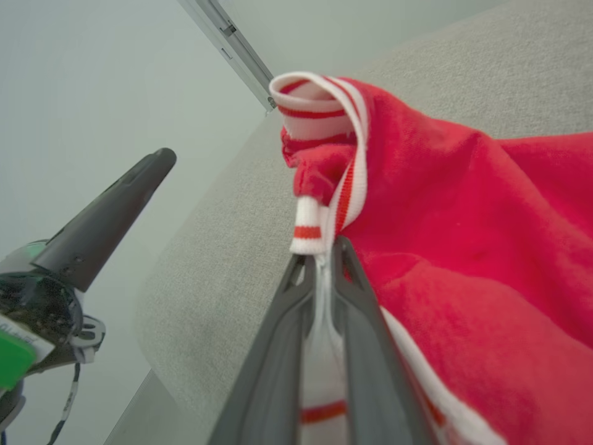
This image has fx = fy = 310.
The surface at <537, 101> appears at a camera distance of 188 millimetres.
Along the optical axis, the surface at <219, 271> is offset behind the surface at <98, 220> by 158 millimetres.
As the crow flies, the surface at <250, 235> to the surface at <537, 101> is 257 millimetres.
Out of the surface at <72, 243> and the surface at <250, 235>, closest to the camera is the surface at <72, 243>.
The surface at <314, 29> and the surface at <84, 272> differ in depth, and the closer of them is the surface at <84, 272>.
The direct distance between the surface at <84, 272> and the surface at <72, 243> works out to 15 millimetres.
